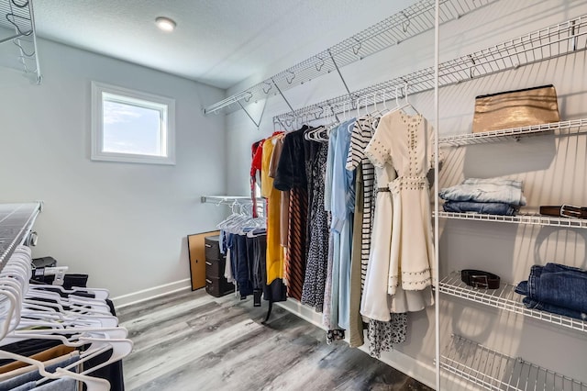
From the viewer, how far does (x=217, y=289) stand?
2.76m

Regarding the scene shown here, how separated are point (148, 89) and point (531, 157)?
3.18m

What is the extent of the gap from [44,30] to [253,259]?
8.07ft

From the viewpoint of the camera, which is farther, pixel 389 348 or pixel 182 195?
pixel 182 195

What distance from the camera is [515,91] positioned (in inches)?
44.8

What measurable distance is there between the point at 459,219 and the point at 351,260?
2.14 ft

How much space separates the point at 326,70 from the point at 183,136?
1788 millimetres

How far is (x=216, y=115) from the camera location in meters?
3.26

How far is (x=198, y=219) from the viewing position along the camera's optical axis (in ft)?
10.3

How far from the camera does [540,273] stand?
104cm

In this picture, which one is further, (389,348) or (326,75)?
(326,75)

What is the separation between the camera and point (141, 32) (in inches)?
81.8

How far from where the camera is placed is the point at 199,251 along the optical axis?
3107 mm

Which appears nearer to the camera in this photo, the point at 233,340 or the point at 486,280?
the point at 486,280

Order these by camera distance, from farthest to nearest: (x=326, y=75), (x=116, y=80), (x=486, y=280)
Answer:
(x=116, y=80) > (x=326, y=75) > (x=486, y=280)

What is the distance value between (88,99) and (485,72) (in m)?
3.06

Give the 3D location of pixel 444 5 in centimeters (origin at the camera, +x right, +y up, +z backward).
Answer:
(82, 103, -143)

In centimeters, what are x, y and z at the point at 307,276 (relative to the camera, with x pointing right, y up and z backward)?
(9, -52, -169)

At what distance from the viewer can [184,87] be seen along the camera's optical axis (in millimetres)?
2990

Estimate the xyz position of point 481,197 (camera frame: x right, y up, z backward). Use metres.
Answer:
(0.82, -0.01, -1.13)

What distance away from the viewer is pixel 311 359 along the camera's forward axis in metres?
1.80

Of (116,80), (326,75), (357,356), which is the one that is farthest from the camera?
(116,80)

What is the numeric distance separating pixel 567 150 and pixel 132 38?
2933 millimetres
